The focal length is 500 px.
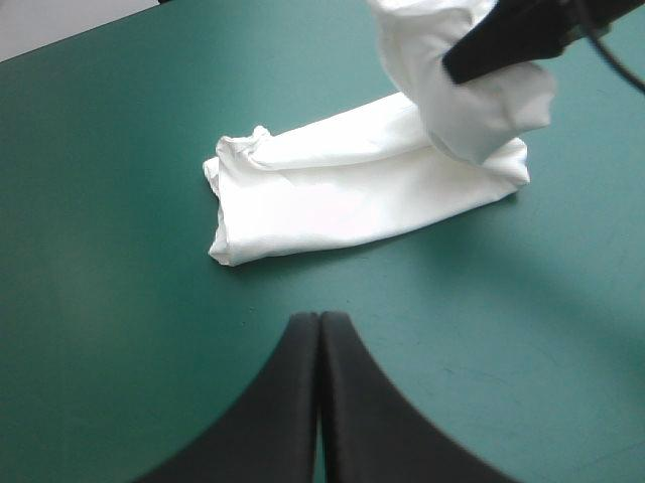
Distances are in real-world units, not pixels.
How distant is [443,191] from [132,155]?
1.087 feet

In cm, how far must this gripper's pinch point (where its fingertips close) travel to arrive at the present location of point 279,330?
32.8

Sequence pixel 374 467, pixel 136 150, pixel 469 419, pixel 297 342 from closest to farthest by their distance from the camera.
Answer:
pixel 374 467
pixel 297 342
pixel 469 419
pixel 136 150

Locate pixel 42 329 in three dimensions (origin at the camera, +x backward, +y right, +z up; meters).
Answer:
(-0.462, -0.253, -0.104)

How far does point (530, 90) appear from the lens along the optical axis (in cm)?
32.6

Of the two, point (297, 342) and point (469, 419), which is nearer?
point (297, 342)

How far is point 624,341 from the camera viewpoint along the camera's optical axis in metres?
0.407

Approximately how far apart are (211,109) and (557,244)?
381 mm

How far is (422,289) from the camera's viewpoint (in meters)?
0.442

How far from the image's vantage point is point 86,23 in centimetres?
64.7

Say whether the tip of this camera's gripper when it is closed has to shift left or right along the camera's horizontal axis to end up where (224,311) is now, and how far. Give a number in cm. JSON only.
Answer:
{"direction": "left", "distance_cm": 8.7}

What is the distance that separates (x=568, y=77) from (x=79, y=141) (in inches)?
21.03

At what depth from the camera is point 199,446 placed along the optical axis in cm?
6.6

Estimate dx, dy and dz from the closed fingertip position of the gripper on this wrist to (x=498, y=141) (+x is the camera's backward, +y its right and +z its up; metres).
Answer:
(-0.239, 0.127, 0.086)

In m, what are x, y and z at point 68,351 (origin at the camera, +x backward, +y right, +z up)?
(-0.450, -0.224, -0.121)

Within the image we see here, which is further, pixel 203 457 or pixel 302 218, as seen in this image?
pixel 302 218

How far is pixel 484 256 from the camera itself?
0.450 m

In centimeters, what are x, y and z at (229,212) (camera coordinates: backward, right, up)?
(-46.7, -8.4, 0.4)

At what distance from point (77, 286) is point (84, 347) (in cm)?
6.2

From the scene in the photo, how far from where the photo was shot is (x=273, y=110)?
550 mm

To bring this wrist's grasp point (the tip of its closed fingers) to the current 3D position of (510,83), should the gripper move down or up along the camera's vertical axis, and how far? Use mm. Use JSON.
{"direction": "up", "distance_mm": 119}

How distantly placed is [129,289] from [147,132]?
0.183 meters

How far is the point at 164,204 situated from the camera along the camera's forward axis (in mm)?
511

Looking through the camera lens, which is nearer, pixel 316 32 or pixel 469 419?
pixel 469 419

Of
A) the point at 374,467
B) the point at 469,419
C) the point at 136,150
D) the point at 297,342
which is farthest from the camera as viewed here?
the point at 136,150

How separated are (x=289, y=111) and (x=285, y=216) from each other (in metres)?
0.134

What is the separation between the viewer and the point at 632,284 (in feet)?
1.401
